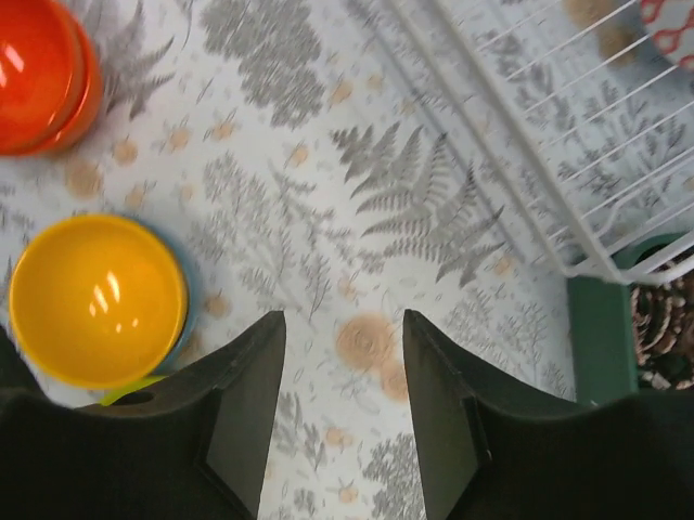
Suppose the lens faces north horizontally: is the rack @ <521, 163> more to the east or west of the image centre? east
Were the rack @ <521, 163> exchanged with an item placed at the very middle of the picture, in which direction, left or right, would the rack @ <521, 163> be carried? left
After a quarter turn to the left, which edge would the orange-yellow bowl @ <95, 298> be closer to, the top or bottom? bottom
